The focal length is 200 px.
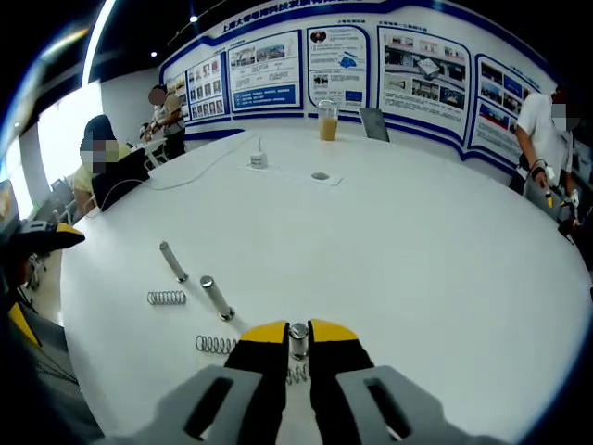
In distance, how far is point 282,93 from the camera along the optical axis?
76.78 inches

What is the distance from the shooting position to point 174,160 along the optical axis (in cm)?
66.3

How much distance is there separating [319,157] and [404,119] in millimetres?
1637

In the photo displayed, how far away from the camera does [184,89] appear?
8.142 ft

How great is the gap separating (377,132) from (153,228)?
46.16 inches

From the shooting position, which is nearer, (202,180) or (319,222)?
(319,222)

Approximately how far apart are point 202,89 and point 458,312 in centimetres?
377.4

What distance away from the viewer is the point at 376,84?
1429 mm

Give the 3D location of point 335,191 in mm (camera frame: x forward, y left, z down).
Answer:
(375, -71, -75)

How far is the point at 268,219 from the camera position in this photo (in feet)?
1.00

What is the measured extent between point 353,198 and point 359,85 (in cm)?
189.4

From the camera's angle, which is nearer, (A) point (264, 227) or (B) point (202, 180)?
(A) point (264, 227)

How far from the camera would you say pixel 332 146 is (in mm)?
678

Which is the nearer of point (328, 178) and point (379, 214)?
point (379, 214)

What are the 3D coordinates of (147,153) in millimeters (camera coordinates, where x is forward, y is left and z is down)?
(1539, 1676, -836)

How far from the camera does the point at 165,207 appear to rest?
353mm

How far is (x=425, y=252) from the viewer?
0.773 feet

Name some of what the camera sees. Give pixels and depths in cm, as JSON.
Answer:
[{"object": "spring", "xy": [296, 374], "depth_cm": 12.6}]
